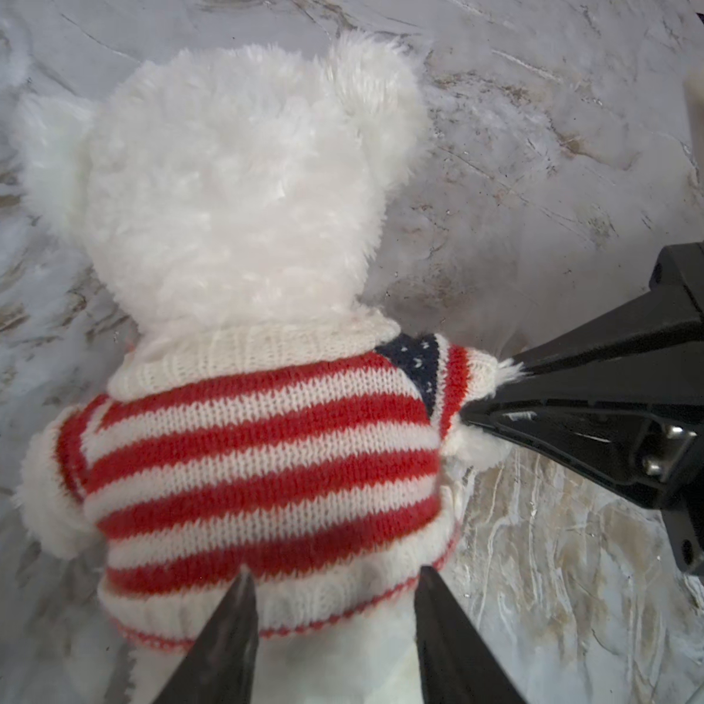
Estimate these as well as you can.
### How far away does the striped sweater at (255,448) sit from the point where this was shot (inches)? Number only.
4.3

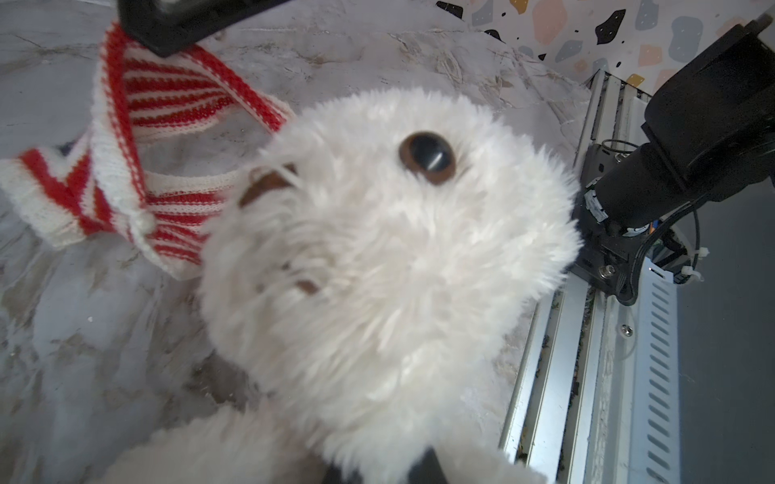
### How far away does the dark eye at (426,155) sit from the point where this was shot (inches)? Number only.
2.5

